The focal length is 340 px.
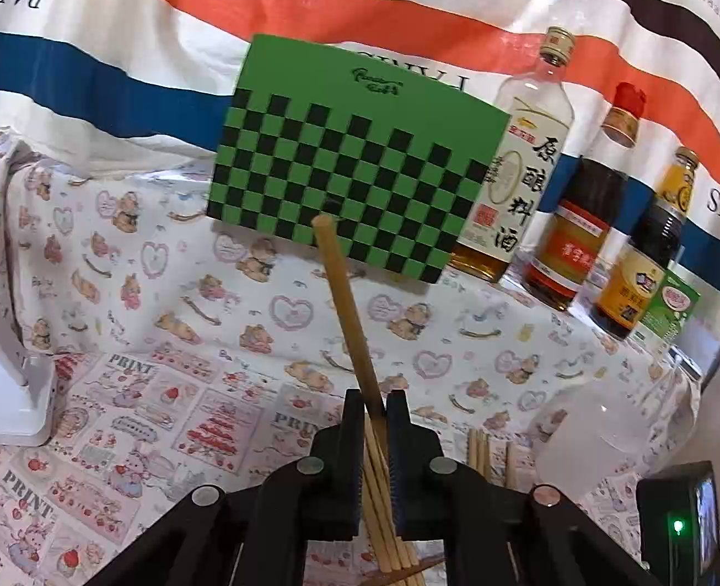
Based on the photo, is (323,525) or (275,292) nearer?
(323,525)

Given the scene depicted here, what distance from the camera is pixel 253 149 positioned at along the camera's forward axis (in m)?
0.195

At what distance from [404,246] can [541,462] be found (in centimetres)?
26.7

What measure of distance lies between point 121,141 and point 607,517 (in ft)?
2.033

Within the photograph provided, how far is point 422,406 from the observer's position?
0.316 meters

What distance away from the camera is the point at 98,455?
16.2cm

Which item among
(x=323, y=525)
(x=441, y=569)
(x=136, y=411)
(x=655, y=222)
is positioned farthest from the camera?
(x=655, y=222)

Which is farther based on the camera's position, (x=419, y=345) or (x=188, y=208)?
(x=419, y=345)

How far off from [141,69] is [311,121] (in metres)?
0.174

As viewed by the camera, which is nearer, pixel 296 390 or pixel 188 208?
pixel 188 208

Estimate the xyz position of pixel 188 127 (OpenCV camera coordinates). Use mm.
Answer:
(-152, -149, 248)

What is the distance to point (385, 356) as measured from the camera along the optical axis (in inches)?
11.39

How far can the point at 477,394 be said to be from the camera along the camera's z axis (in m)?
0.310

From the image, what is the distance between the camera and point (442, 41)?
0.260 meters

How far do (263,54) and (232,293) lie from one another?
183 mm

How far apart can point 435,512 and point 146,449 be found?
0.214 meters

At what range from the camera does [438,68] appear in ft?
0.946

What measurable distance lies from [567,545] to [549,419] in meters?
0.350

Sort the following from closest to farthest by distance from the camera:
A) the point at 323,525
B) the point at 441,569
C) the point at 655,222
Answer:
the point at 323,525 < the point at 441,569 < the point at 655,222

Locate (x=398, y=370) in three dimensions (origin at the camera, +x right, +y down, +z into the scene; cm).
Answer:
(3.4, 6.9, 29.6)

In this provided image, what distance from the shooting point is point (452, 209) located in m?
0.211

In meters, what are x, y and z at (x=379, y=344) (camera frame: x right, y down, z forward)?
(0.016, 0.043, 0.283)

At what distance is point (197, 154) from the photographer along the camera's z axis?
27.3 centimetres
